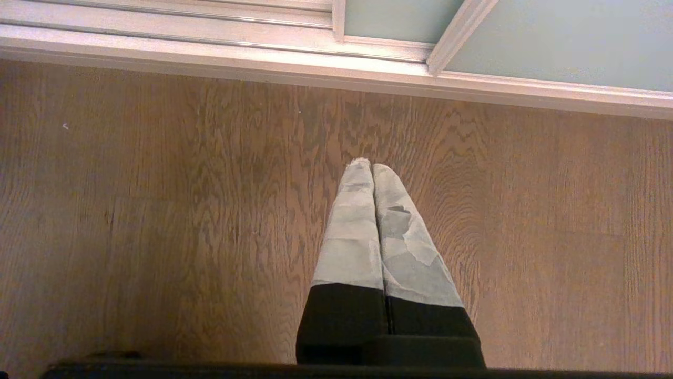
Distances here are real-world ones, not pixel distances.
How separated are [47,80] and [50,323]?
40.4 cm

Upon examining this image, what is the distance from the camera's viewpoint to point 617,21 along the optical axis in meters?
0.375

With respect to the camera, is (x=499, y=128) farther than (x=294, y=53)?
Yes

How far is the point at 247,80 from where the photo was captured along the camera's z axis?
578mm

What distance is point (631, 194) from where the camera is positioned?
603 mm

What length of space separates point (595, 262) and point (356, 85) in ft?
1.723

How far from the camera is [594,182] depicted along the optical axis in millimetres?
601

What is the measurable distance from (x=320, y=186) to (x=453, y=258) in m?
0.260

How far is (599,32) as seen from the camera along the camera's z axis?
398 millimetres

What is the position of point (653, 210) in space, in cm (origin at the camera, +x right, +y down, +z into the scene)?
(57.1, 3.4, 60.3)

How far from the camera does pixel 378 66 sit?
0.532m

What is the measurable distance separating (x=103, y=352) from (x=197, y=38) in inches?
20.63

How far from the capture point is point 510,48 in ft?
1.455

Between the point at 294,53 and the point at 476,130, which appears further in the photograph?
the point at 476,130

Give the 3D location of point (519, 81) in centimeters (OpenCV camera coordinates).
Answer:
(29.1, -17.5, 53.4)

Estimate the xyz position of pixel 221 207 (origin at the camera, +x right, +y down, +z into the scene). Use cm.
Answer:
(-19.3, 2.6, 56.6)

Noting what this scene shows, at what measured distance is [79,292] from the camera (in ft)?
1.817

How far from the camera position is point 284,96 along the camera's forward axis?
578 millimetres

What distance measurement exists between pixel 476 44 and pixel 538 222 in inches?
13.29

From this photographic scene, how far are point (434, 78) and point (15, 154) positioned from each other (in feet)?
2.300
